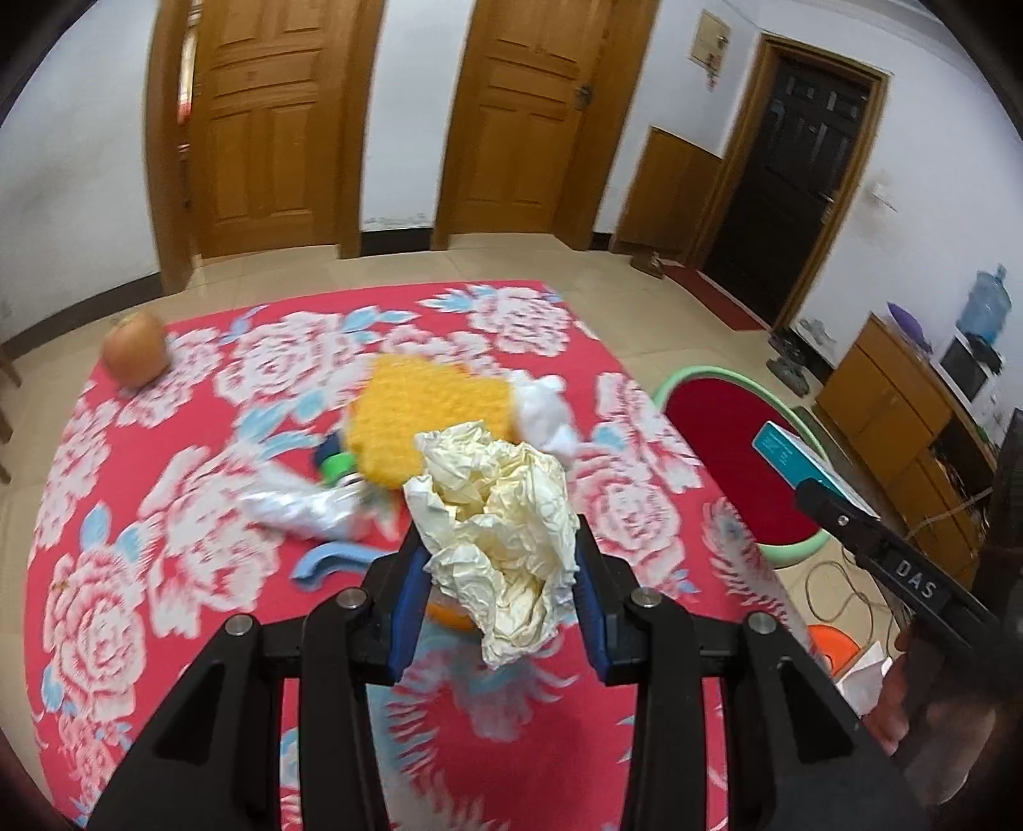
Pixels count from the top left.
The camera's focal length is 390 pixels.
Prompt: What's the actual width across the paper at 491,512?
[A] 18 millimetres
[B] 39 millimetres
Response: B

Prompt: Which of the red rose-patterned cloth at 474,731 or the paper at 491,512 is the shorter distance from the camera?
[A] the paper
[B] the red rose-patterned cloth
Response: A

